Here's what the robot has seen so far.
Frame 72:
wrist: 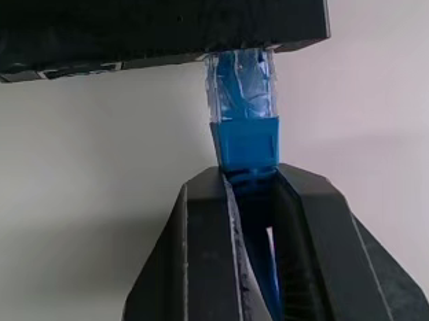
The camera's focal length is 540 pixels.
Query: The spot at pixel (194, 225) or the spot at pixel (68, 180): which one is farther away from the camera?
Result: the spot at pixel (68, 180)
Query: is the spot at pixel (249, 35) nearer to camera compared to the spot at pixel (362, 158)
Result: yes
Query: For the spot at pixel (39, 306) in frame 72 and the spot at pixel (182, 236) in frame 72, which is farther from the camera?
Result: the spot at pixel (39, 306) in frame 72
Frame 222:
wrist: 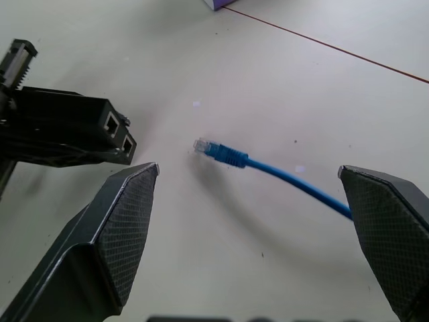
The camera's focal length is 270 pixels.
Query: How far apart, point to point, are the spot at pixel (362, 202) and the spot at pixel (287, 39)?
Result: 18.8 centimeters
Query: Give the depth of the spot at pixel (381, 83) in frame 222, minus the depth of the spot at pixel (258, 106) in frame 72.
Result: 10.2 centimeters
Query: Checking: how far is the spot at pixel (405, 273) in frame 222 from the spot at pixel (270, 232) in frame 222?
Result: 9.1 centimeters
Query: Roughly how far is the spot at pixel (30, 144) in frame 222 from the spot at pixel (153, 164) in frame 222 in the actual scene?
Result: 9.4 centimeters
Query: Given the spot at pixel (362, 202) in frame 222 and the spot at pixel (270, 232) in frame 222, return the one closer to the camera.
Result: the spot at pixel (362, 202) in frame 222
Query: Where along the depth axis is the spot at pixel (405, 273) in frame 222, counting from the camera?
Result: 6.6 centimeters
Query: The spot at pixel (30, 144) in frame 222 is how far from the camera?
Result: 14.8 centimeters
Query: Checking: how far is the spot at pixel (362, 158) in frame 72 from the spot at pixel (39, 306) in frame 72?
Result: 7.0 centimeters
